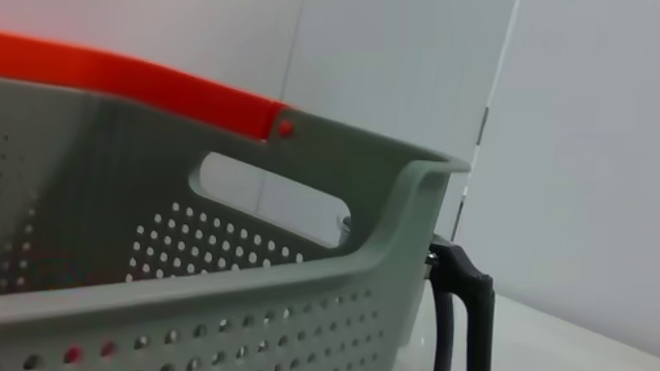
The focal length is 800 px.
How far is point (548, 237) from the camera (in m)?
0.932
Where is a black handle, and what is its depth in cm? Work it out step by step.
Location: (453, 274)
Opposite edges: (438, 325), (493, 325)
Apparent size = 493 − 438 = 55 px
Actual size ≈ 3.9 cm
Depth = focal length × actual size ÷ apparent size = 800 × 3.9 ÷ 55 = 56.7 cm
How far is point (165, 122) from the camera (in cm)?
45.9
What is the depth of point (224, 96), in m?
0.443
